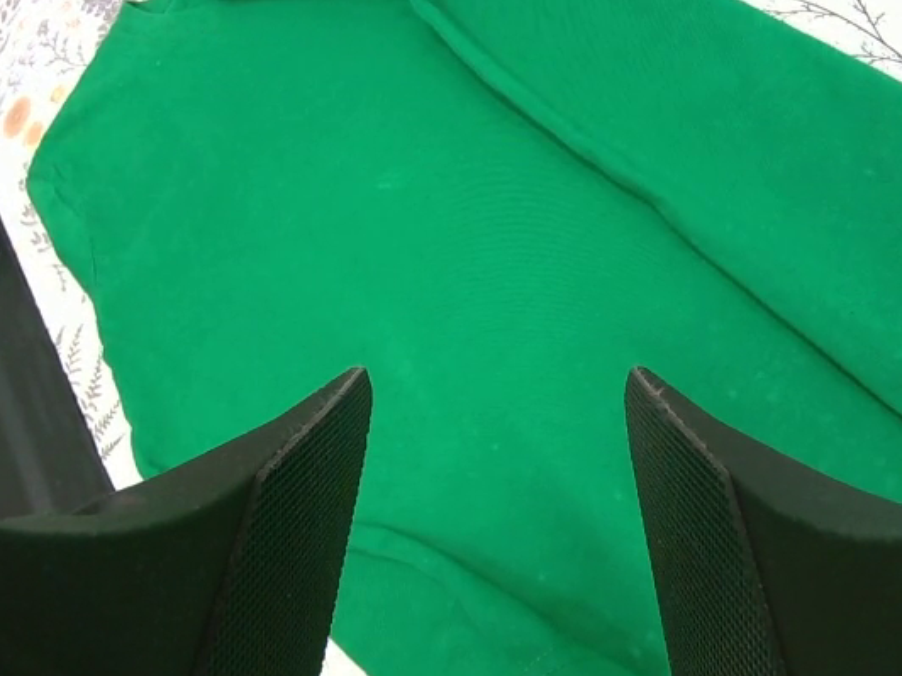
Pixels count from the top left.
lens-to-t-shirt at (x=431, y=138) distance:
33.8 cm.
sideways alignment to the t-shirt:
3.6 cm to the left.
